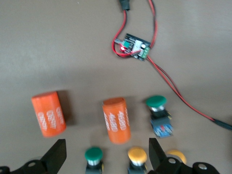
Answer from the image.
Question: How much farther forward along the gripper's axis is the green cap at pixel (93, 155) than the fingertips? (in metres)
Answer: 0.129 metres

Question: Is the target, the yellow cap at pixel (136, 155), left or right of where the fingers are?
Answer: right

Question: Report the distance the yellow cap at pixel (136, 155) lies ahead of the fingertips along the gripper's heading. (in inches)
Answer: 4.9 inches

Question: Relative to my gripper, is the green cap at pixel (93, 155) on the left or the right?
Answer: left

